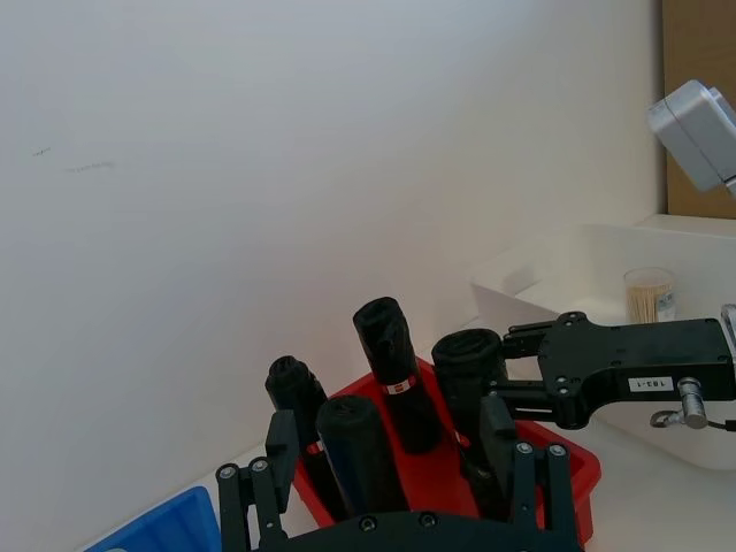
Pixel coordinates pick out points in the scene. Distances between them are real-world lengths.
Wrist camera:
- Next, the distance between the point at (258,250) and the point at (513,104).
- 415 mm or so.
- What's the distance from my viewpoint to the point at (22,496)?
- I'd estimate 433 mm.
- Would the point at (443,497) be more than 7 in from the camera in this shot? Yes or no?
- yes
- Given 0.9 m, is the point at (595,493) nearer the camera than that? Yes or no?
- yes
